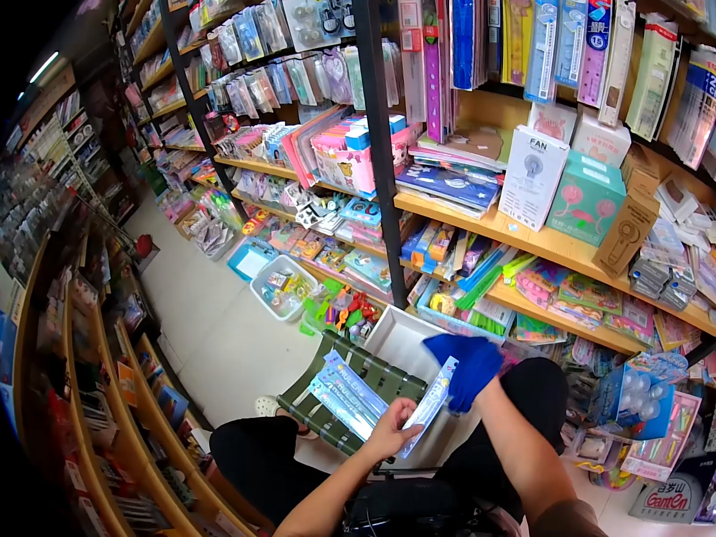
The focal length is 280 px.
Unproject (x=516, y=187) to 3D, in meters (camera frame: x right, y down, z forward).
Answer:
(0.287, -0.153, 0.432)

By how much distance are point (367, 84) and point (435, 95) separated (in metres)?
0.130

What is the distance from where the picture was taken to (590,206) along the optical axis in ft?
1.153

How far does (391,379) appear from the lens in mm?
603

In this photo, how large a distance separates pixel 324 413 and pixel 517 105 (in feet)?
2.877

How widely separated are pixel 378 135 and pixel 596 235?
0.469m

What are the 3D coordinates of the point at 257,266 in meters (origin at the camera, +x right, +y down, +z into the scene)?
(-0.514, -0.010, 1.336)

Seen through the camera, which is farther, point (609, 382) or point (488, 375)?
point (609, 382)

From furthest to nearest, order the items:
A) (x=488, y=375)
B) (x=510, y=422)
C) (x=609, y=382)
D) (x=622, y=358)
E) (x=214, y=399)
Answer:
(x=214, y=399)
(x=622, y=358)
(x=609, y=382)
(x=488, y=375)
(x=510, y=422)

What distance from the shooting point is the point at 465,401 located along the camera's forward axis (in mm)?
410

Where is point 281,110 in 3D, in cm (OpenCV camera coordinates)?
(-36.5, -69.0, 105.1)

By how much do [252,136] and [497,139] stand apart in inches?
31.31

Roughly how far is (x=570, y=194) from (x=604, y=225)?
0.099 meters

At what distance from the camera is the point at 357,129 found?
512 mm

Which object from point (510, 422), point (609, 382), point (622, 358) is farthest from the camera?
point (622, 358)

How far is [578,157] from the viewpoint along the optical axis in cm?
35.9

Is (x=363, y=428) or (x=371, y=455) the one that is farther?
(x=363, y=428)

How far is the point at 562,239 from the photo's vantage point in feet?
1.386

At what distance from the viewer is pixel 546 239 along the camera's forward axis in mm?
436

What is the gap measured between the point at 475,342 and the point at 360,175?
40.7 cm

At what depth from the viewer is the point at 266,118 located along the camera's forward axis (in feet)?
3.579

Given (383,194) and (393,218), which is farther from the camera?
(393,218)

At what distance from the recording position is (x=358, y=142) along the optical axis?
1.633ft
